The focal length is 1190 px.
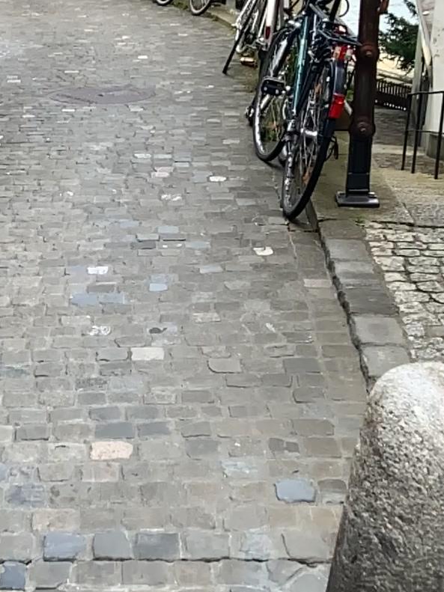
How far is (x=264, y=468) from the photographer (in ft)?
9.51

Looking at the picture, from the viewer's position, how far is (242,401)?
3251 mm

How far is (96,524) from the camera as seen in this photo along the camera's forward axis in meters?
2.64

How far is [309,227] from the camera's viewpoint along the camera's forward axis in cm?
472

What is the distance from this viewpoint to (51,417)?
3135 mm

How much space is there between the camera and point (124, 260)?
4366 mm

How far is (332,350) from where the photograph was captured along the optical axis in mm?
3592
